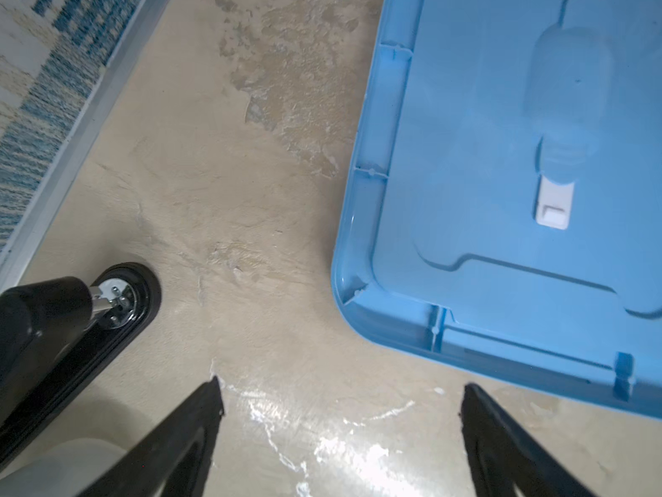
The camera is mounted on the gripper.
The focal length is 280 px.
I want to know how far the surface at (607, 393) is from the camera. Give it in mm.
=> 156 mm or so.
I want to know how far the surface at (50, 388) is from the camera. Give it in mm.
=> 180 mm or so.
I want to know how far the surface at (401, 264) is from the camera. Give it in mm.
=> 170 mm or so.
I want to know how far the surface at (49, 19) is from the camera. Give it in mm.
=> 203 mm or so.
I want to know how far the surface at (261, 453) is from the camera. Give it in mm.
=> 179 mm or so.
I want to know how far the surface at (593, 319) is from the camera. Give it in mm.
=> 160 mm or so.
